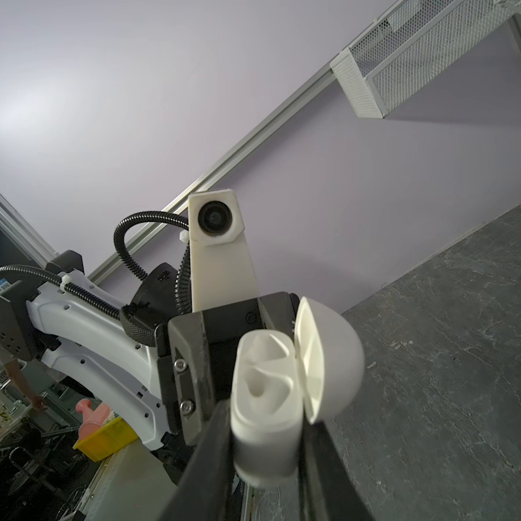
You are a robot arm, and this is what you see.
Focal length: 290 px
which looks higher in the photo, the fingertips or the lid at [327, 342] The lid at [327, 342]
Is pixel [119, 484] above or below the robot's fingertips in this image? Below
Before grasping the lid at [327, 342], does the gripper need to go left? No
